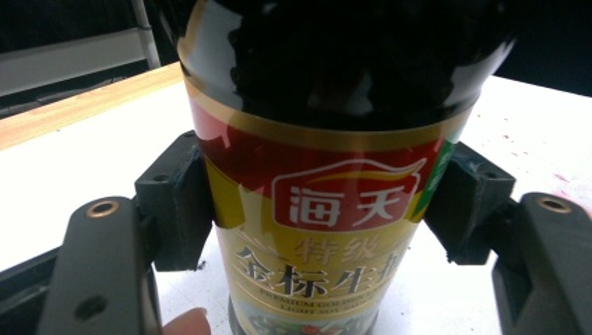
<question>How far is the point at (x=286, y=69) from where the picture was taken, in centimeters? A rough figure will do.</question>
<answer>5 cm.</answer>
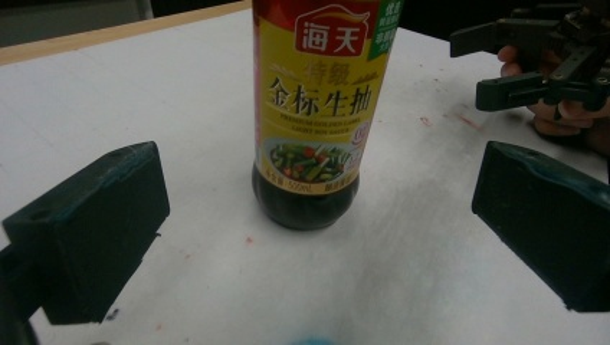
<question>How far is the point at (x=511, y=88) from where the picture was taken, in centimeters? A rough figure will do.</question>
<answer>21 cm.</answer>
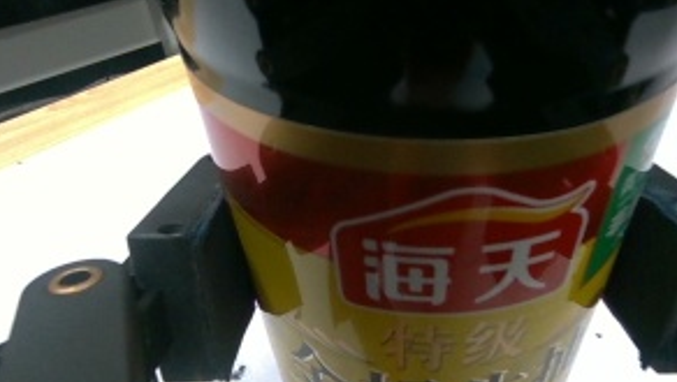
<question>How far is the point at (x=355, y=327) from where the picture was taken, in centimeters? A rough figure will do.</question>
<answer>7 cm.</answer>
